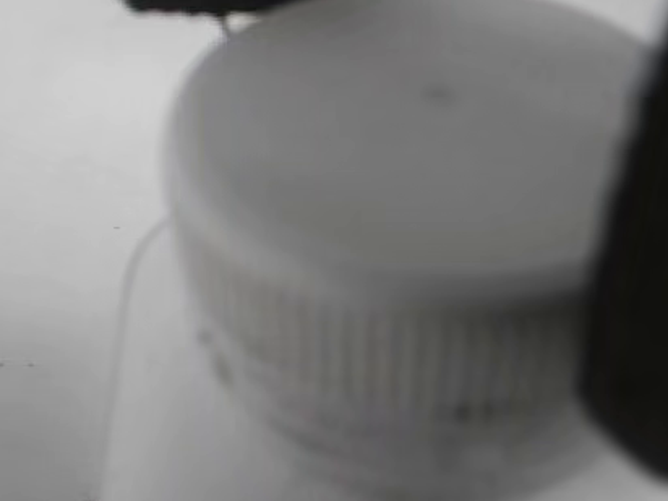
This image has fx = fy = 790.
please estimate depth for the point at (68, 141)
Give it in centimeters.
20.7

How far off is the point at (23, 188) from whoever took this picture? Give it in centimeters.
19.4

How far away does the point at (55, 381) sit from the point where this was shot? Give it in centimeters.
16.0

Which is nearest the camera out of the point at (77, 54) and the point at (88, 399)?
point at (88, 399)

Give the depth of the point at (33, 78) relative to the camera. Give it in centimeters.
22.1

How far is the point at (0, 305) from where the picture was taken? Give it in centimeters.
17.0

